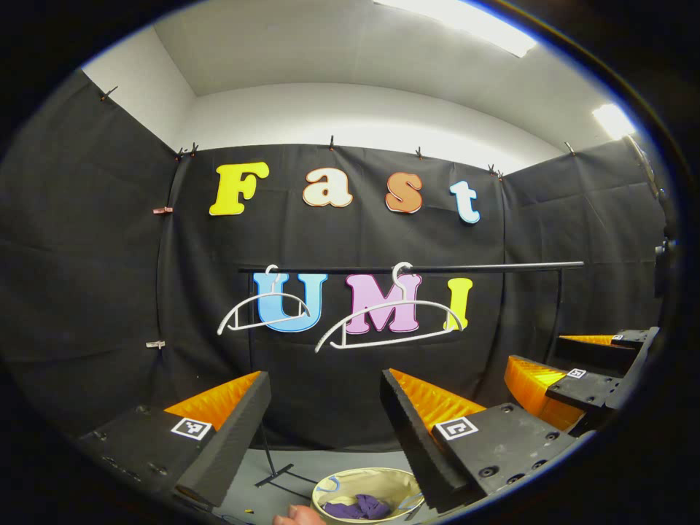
camera depth of the surface at (309, 200): 41.3 inches.
the surface at (176, 173) / the surface at (217, 173) distance: 10.4 inches.
the surface at (176, 173) depth: 35.8 inches.
3D distance between the surface at (451, 244) and the surface at (189, 187): 54.9 inches.
point-to-point distance the surface at (322, 250)–the surface at (500, 165): 59.9 inches.
